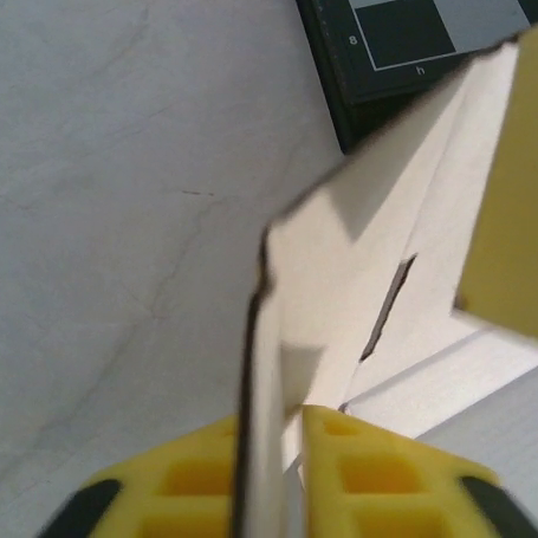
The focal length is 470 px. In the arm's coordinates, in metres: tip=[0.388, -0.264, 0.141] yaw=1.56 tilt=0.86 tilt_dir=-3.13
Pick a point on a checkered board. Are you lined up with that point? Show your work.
Checkered board: at (388, 30)
Where the gripper would land if lowered vertically: (297, 445)
Offset right in the image ≈ 0.050 m
Offset up in the image ≈ 0.188 m
Image right, in the arm's axes = (cos(yaw), sin(yaw)) = (cos(1.56), sin(1.56)) = (0.011, 1.000)
Image up, in the arm's axes = (-sin(yaw), cos(yaw)) = (-1.000, 0.011)
Move = offset right · image right + offset up · image up = 0.050 · (0.011, 1.000) + 0.188 · (-1.000, 0.011) = (-0.187, 0.052) m
New position = tip + move = (0.388, -0.264) + (-0.187, 0.052) = (0.201, -0.212) m
Length of the move = √((-0.187)² + 0.052²) = 0.194 m
Lined up (within 0.02 m)? 0.194 ≥ 0.02, so no
